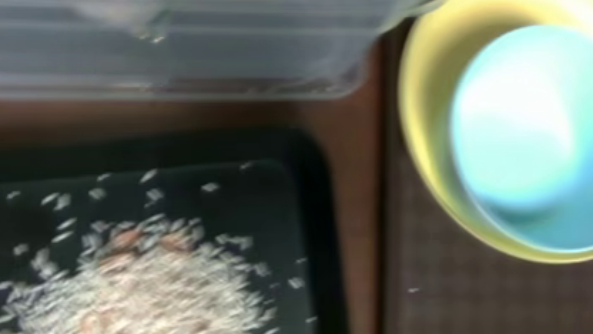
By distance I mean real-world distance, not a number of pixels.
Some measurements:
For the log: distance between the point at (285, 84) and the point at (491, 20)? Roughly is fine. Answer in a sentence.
The Euclidean distance from the point at (285, 84) to the point at (491, 20) measures 14cm.

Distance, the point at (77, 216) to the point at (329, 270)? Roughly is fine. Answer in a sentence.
In the real scene, the point at (77, 216) and the point at (329, 270) are separated by 14cm, point to point.

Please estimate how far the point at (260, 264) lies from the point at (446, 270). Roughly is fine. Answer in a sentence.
The actual distance between the point at (260, 264) and the point at (446, 270) is close to 11cm.

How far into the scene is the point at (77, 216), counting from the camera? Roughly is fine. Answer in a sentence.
From where the picture was taken, the point at (77, 216) is about 24cm away.

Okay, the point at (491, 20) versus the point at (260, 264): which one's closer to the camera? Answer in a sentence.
From the camera's viewpoint, the closer of the point at (491, 20) and the point at (260, 264) is the point at (260, 264).

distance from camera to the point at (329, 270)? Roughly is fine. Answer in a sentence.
The distance between the lens and the point at (329, 270) is 25cm.

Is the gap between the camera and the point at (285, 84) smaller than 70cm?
Yes.

